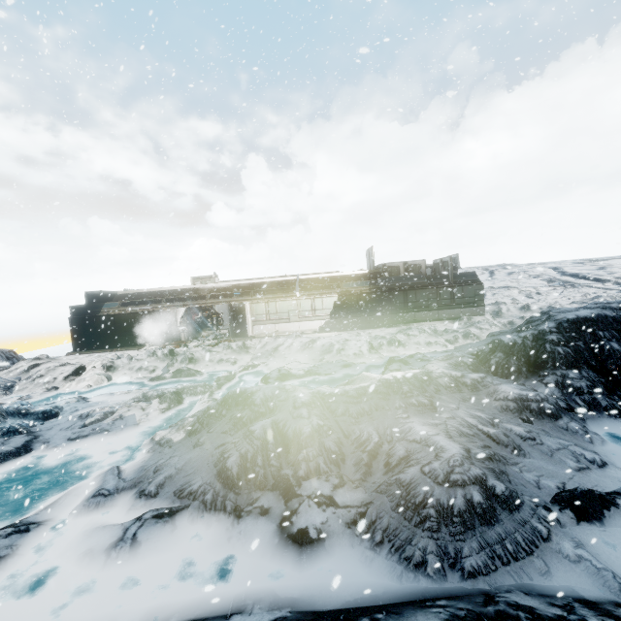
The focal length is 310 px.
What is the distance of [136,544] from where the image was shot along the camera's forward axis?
574 centimetres

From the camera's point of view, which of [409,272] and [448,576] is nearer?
[448,576]

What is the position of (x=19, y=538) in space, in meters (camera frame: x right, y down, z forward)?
(-5.69, 4.45, 6.07)

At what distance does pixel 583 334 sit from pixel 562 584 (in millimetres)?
10462

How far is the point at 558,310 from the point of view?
62.1ft

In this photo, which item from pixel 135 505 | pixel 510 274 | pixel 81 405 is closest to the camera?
pixel 135 505

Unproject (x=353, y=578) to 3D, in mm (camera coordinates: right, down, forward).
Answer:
(683, 4246, 4914)

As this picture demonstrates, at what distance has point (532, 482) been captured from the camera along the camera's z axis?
617cm

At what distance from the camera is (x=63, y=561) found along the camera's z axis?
18.6ft

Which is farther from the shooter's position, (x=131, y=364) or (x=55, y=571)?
(x=131, y=364)

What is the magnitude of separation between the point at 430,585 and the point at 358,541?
4.10ft

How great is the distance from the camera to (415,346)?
19344 millimetres

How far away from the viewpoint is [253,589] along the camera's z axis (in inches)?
190

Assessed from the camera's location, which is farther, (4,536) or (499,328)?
(499,328)

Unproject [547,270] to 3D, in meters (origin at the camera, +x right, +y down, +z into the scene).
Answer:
(33.12, -5.62, 43.34)

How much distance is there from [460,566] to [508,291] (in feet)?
113

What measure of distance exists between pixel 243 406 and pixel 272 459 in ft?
8.17

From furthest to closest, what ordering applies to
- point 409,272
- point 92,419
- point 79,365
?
1. point 409,272
2. point 79,365
3. point 92,419

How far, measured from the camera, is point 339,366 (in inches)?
666

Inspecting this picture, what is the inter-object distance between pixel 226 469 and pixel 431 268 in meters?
35.1

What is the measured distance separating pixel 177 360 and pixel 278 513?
15896 mm

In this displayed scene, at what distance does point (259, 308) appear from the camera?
24.2 meters

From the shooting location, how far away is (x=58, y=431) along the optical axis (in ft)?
36.8
